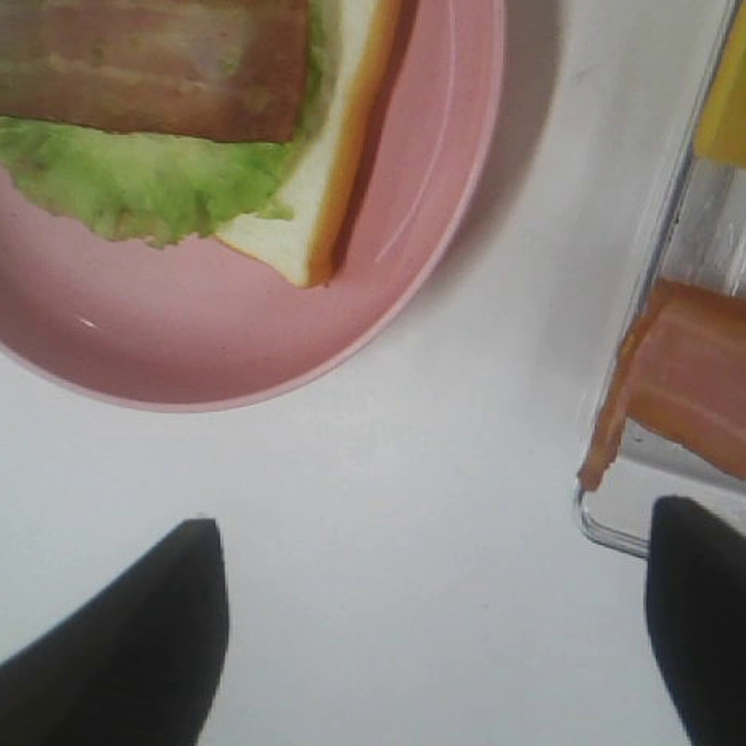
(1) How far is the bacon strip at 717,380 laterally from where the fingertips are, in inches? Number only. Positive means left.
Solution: -3.2
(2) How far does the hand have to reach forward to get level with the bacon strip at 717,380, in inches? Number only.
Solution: 4.6
